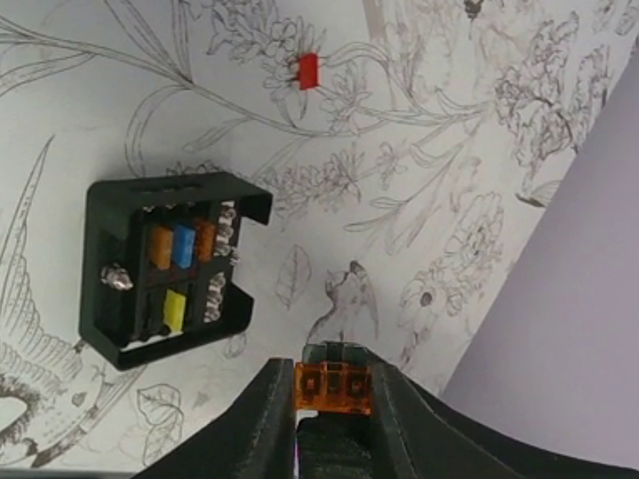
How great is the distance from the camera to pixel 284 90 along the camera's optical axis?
370 millimetres

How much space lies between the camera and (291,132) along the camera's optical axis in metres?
0.388

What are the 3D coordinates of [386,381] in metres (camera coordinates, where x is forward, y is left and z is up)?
(0.124, -0.013, -0.027)

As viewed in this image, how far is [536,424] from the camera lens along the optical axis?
2.501 ft

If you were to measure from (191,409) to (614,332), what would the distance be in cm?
53.7

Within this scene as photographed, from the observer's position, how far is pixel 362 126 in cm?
43.6

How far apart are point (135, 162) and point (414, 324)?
0.367m

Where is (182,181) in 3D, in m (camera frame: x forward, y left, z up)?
(0.328, 0.067, 0.028)

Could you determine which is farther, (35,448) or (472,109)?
(472,109)

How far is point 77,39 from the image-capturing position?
0.273 meters

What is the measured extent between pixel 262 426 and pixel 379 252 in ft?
1.373

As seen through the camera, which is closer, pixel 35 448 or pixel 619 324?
pixel 35 448

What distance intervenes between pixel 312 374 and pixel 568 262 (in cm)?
70.5

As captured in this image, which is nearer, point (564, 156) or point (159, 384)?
point (159, 384)

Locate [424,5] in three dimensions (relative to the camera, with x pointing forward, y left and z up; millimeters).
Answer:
(436, -69, 151)

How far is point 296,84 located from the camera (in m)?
0.375

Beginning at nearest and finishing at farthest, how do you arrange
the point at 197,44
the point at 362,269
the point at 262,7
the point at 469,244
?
the point at 197,44 → the point at 262,7 → the point at 362,269 → the point at 469,244

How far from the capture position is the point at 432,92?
483mm

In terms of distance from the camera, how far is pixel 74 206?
29.9 centimetres

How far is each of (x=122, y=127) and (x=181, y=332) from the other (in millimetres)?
111

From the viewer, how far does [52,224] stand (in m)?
0.294

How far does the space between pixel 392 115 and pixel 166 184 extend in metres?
0.195

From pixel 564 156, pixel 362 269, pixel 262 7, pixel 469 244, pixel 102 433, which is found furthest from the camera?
pixel 564 156
